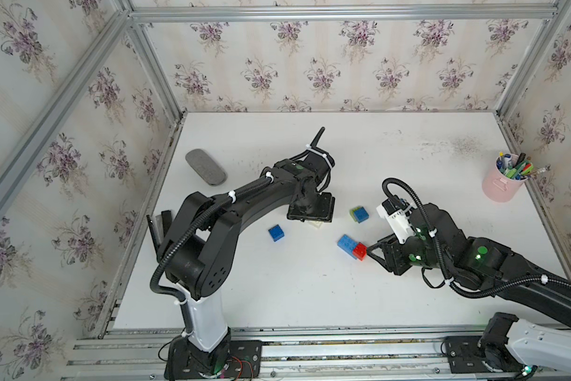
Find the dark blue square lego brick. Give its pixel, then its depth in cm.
(361, 213), 93.1 cm
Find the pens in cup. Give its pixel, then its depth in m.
(510, 165), 0.964 m
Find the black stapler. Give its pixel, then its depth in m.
(160, 225), 0.914 m
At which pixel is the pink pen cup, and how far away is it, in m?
(497, 188), 0.947 m
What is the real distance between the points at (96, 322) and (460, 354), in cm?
84.4
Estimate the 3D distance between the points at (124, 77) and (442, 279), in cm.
98.7
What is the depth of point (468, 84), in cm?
119.2
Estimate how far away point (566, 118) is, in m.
0.981
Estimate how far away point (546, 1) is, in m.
0.965
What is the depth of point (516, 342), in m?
0.615
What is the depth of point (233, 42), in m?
1.058
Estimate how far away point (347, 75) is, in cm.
115.3
